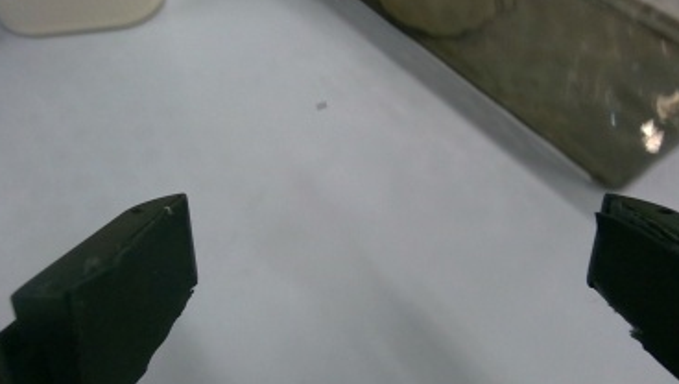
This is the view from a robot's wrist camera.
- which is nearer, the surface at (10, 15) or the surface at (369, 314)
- the surface at (369, 314)
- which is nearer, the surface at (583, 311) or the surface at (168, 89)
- the surface at (583, 311)
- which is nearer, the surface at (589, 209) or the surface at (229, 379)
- the surface at (229, 379)
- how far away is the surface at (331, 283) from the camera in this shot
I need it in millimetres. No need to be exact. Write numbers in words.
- one hundred seventy-one millimetres
